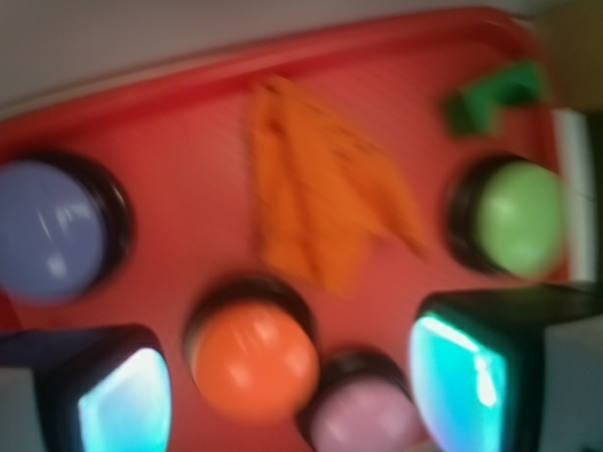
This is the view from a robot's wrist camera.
Taking depth into account, point <316, 337> and point <305, 123> are 130 mm apart.
The picture puts point <305, 123> at a depth of 158 mm.
In camera coordinates, point <111, 173> has a depth of 171 mm.
Looking at point <236, 146> and point <81, 256>, what sits nearer the lens is point <81, 256>.
From the lens, point <316, 337> is about 206 mm away.
Measured point to point, point <245, 170> and point <81, 256> are 95 mm apart.
The 3D distance between point <236, 146> and point <344, 387> comes to 157 mm.
The distance from the camera to point <245, 170> is 187 mm.
